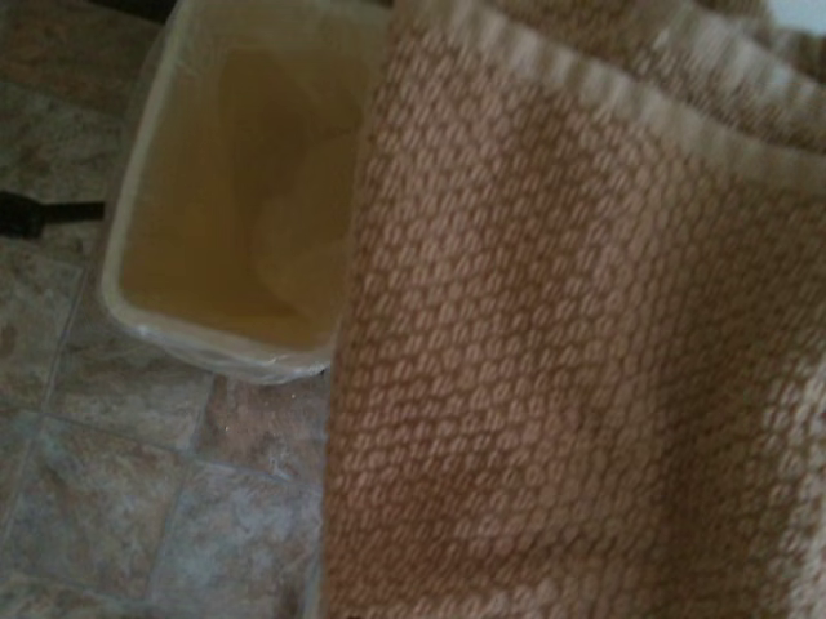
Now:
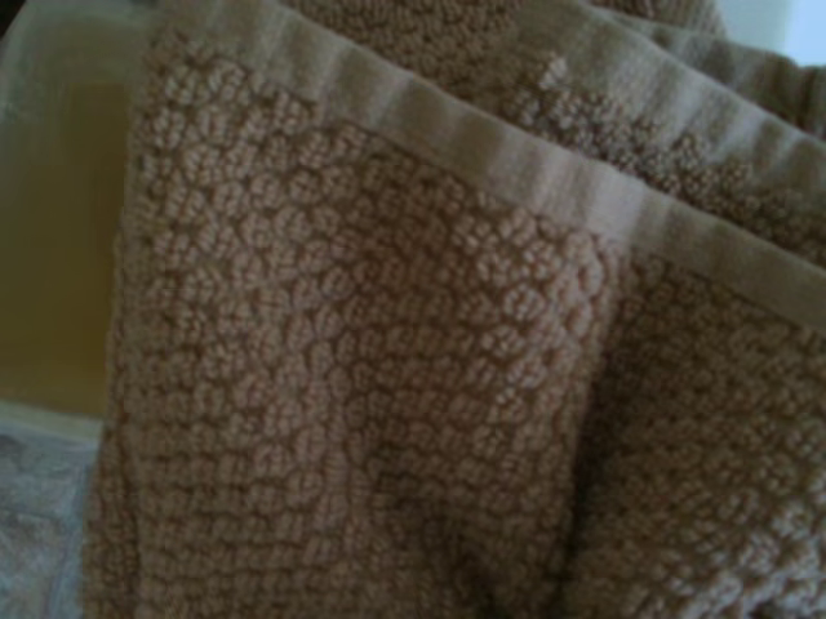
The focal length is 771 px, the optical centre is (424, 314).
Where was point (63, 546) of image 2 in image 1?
[182, 475]
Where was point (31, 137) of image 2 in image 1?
[193, 91]
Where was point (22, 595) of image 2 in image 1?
[143, 517]
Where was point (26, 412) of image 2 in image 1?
[183, 325]
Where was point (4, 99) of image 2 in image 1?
[175, 56]
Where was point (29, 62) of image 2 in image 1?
[196, 25]
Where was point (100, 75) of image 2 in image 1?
[252, 40]
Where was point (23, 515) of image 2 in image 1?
[148, 445]
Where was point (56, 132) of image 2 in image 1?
[212, 89]
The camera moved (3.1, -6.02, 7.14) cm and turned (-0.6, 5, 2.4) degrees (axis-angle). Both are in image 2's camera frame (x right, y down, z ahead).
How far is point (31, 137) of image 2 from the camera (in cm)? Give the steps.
In image 1: (193, 91)
Lens distortion: small
Without the rotation = (193, 91) rotated by (0.6, -5, -2.4) degrees = (107, 87)
Disparity in x = 107 − 31 = 76 px
Pixels from centre = 107 − 424 = -317 px
Depth = (focal length × move right − pixels from centre × move ahead) / disparity = (771 × 3.1 − (-317) × 7.14) / 76 = (2390.1 − (-2263.38)) / 76 = 4653.48 / 76 = 61.2 cm
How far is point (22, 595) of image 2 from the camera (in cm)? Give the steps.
In image 1: (143, 517)
Lens distortion: small
Without the rotation = (143, 517) rotated by (0.6, -5, -2.4) degrees = (74, 529)
Disparity in y = 529 − 595 = -66 px
Pixels from centre = 529 − 314 = 215 px
Depth = (focal length × move down − pixels from centre × move ahead) / disparity = (771 × (-6.02) − 215 × 7.14) / (-66) = (-4641.42 − 1535.1) / (-66) = -6176.52 / (-66) = 93.6 cm
